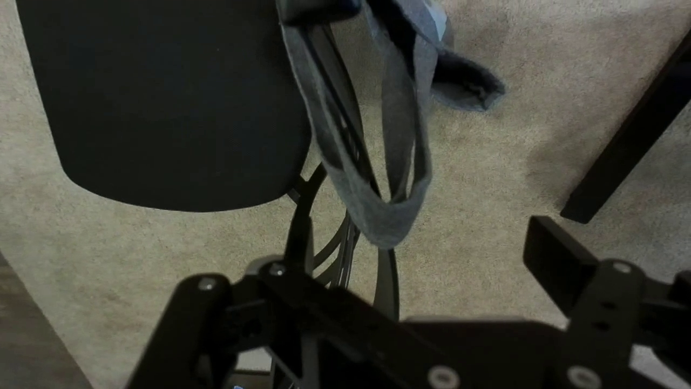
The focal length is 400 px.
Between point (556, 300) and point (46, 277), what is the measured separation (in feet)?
6.45

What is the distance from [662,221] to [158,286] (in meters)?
1.68

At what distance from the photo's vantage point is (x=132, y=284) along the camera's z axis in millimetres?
1538

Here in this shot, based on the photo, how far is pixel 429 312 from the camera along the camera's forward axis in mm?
1397

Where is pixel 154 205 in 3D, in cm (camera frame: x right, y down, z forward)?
(-34.3, 1.7, 70.2)

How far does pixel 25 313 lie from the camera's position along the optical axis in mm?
1745

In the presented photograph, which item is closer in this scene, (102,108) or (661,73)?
(102,108)

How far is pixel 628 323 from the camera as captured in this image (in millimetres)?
85

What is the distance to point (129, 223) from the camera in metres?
1.38

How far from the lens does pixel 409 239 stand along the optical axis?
4.093 ft

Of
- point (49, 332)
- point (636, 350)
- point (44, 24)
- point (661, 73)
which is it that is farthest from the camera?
point (49, 332)

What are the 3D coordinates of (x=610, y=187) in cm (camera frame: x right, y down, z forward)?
(65.9, -2.1, 99.5)

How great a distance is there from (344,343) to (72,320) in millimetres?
2084

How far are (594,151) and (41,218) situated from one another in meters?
1.79

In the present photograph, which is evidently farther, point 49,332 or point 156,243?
point 49,332

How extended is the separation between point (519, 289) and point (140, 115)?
1.19 m

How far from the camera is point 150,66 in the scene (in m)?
0.56

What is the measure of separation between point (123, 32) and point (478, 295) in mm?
1214

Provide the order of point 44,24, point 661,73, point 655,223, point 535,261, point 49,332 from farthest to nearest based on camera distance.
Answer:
point 49,332 → point 655,223 → point 661,73 → point 44,24 → point 535,261

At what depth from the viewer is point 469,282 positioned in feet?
4.28

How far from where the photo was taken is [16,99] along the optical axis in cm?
117.8

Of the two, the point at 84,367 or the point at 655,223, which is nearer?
the point at 655,223

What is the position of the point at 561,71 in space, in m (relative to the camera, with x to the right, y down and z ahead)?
(0.503, -0.293, 0.932)
